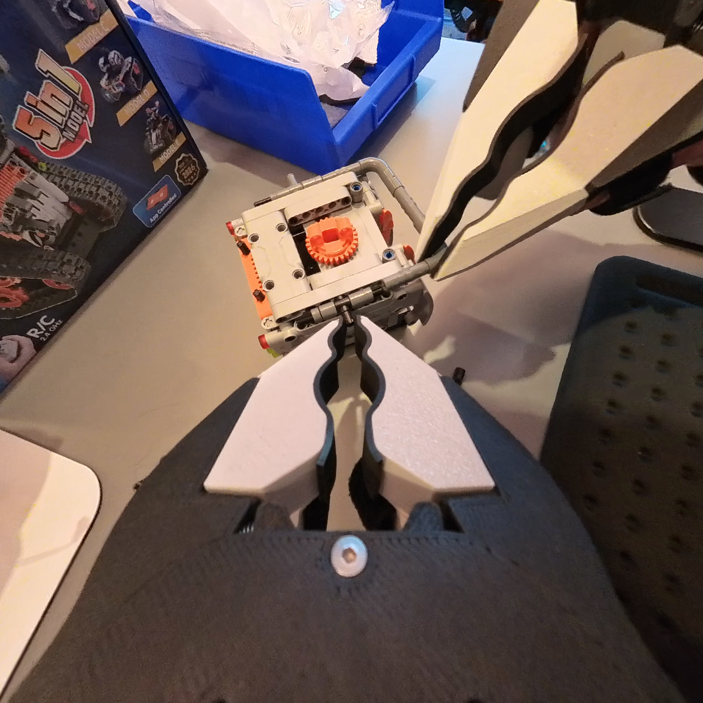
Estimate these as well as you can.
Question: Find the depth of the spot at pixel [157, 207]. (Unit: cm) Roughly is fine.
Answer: The camera is 30 cm from the spot at pixel [157, 207].

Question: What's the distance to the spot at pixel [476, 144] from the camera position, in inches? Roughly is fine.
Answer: About 5 in from the camera.

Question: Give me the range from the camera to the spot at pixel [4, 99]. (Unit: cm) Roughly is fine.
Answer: The camera is 19 cm from the spot at pixel [4, 99].

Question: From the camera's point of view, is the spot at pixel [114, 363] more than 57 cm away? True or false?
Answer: false

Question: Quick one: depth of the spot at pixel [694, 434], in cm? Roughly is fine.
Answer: Somewhere near 19 cm.

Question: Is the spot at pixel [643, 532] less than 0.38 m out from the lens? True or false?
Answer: true

